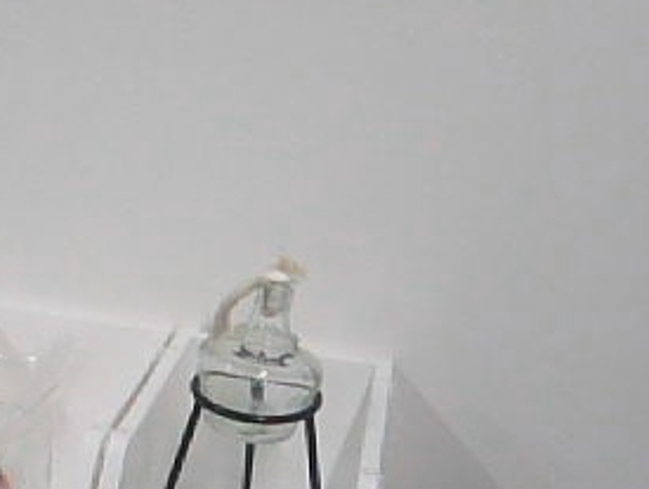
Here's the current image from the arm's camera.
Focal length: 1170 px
Q: Depth to pixel (x=501, y=407), please. Report lengths in meters. No need to be exact.
A: 0.84
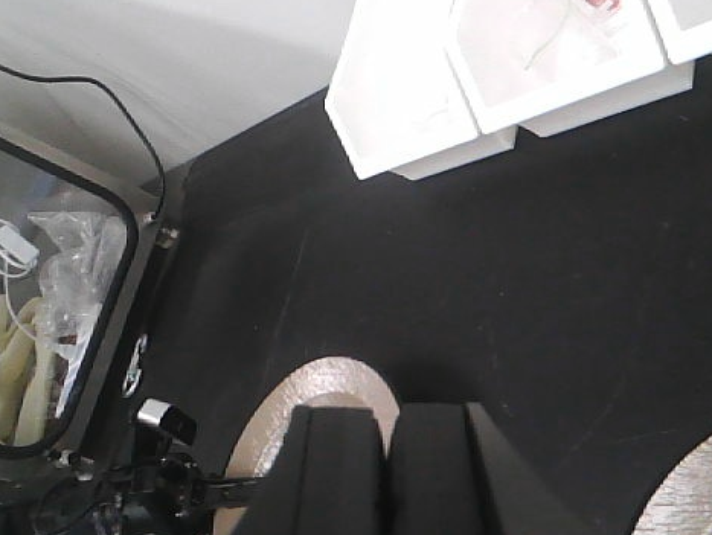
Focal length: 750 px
Q: Depth to pixel (x=99, y=488), please. Report lengths in meters. No need to be exact.
A: 0.61
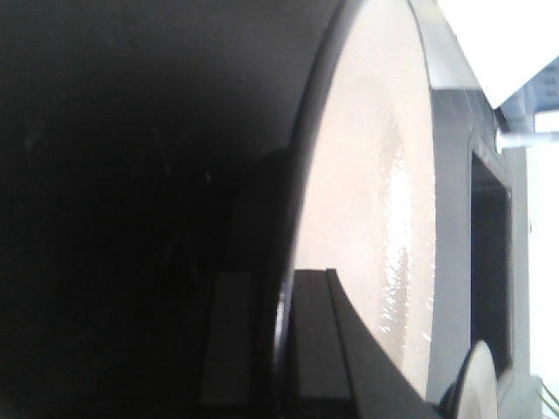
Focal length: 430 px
Q: Depth to pixel (x=272, y=261), please. Report lengths in meters. No need to be exact.
A: 0.09
